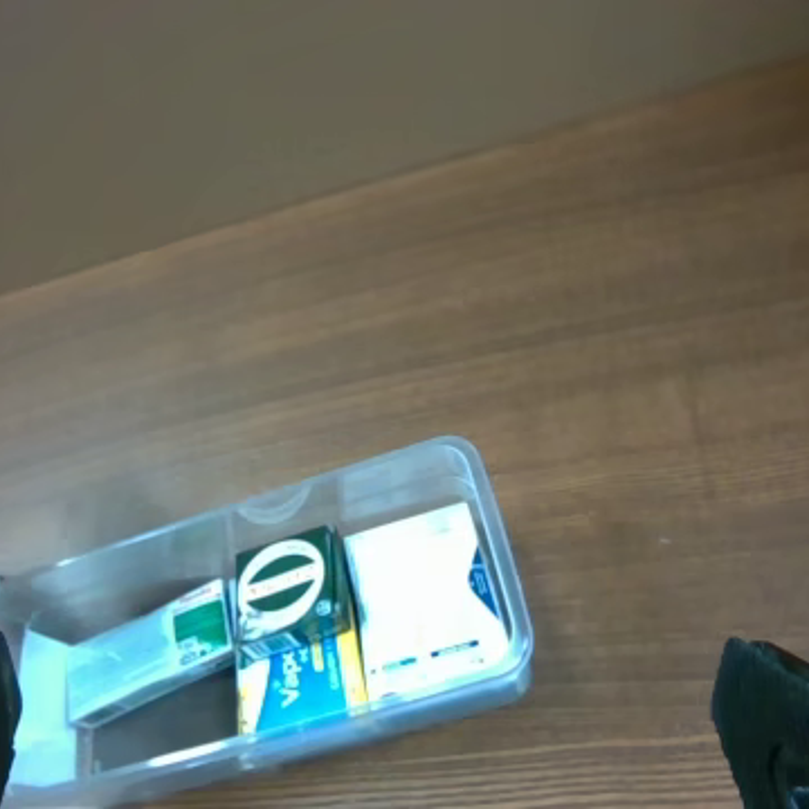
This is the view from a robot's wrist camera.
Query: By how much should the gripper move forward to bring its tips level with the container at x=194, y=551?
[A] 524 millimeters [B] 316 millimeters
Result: [B]
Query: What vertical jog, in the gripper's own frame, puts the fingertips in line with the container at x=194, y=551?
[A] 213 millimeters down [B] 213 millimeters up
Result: [A]
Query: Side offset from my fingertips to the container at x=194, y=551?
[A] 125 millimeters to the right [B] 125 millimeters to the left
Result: [B]
